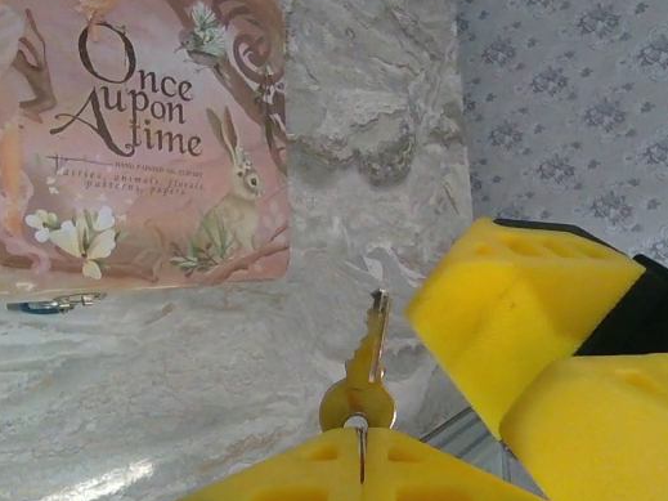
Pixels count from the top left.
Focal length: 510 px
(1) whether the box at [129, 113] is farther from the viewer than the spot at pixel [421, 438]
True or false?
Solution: False
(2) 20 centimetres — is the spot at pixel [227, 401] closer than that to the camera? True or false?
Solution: False
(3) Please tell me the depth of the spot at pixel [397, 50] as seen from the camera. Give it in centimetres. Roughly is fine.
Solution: 57 centimetres
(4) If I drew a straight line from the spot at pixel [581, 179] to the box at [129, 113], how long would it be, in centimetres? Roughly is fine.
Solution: 58 centimetres
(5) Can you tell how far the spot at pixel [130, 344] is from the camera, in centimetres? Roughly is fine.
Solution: 32 centimetres
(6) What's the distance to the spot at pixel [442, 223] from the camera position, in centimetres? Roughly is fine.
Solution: 62 centimetres
